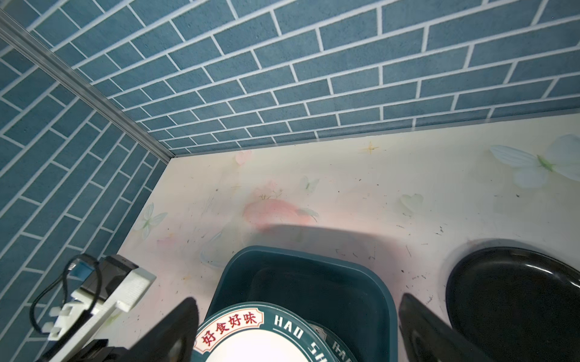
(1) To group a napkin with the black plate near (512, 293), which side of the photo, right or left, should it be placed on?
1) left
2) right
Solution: 2
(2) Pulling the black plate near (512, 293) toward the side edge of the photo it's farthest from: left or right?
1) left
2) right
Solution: 1
